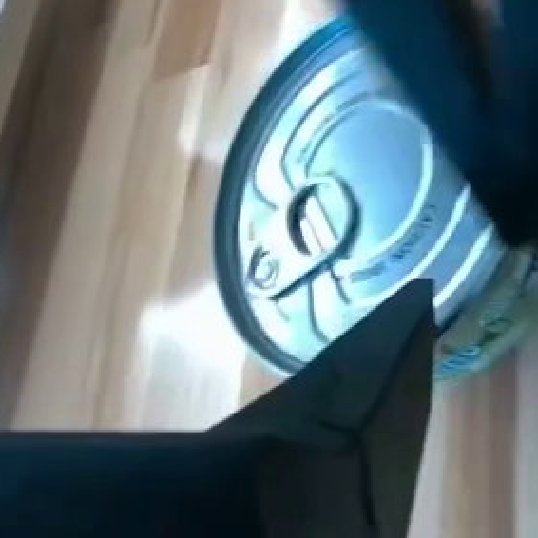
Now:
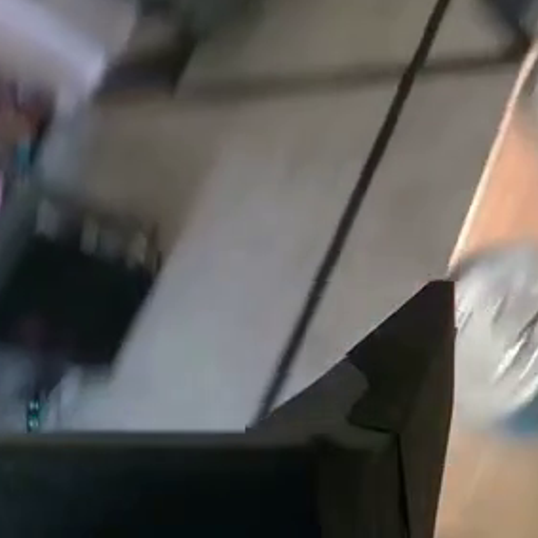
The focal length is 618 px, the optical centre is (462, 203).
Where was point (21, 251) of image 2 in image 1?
out of view
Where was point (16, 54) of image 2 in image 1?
out of view
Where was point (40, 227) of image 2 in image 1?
out of view
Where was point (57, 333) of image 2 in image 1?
out of view
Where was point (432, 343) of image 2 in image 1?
on the gripper
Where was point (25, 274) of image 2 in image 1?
out of view
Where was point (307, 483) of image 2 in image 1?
on the gripper
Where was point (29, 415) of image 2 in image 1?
out of view
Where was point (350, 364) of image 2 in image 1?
on the gripper
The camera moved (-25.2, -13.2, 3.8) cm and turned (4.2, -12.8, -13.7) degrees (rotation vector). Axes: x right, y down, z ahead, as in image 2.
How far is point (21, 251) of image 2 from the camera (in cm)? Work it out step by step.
Match in image 1: out of view, so can't triangulate
Depth ≈ 220.0 cm
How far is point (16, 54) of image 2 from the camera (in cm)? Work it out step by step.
Match in image 1: out of view, so can't triangulate
Depth ≈ 373.2 cm
